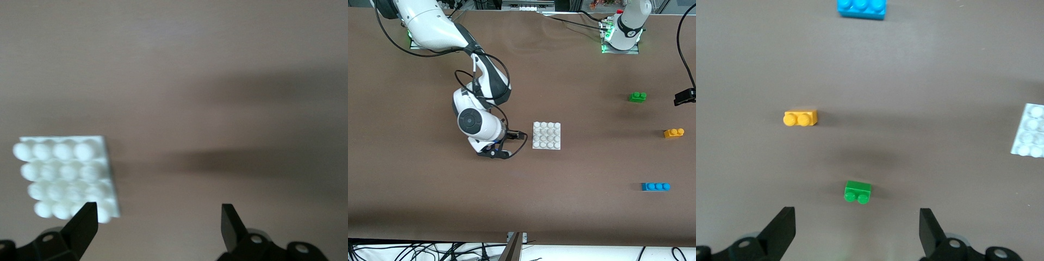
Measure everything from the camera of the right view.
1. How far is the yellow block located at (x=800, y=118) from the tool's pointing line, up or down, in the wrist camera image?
Up: 6.8 centimetres
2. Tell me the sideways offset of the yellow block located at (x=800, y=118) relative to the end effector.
Left: 14.5 centimetres
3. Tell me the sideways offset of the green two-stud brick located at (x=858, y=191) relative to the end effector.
Left: 2.3 centimetres
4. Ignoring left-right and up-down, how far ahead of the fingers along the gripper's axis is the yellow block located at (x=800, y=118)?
30.2 centimetres
